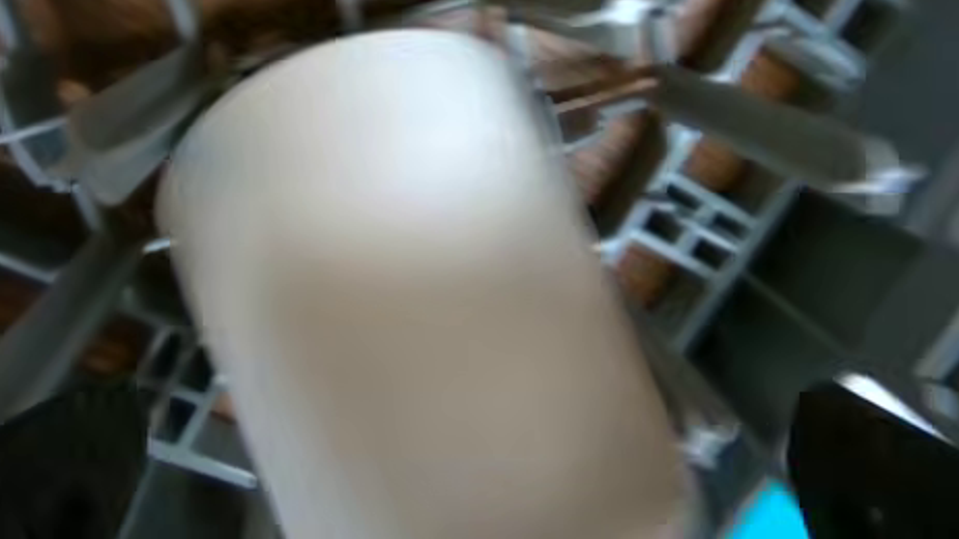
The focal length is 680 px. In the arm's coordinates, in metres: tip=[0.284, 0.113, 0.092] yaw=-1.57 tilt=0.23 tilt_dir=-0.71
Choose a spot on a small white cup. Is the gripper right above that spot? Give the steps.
Small white cup: pixel (407, 293)
Going straight down, the gripper lands at: (463, 408)
Error right in the image: about -0.008 m
Error up in the image: about 0.017 m
Image right, in the arm's axes = (cos(yaw), sin(yaw)) = (cos(-1.57), sin(-1.57)) = (0.001, -1.000)
Image up, in the arm's axes = (-sin(yaw), cos(yaw)) = (1.000, 0.001)
Move = error right * image right + error up * image up = -0.008 * (0.001, -1.000) + 0.017 * (1.000, 0.001) = (0.017, 0.008) m
Goal = tip + move = (0.284, 0.113) + (0.017, 0.008) = (0.301, 0.121) m
Length of the move = sqrt(0.017^2 + 0.008^2) = 0.019 m
Lined up (within 0.02 m)? 0.019 < 0.02, so yes
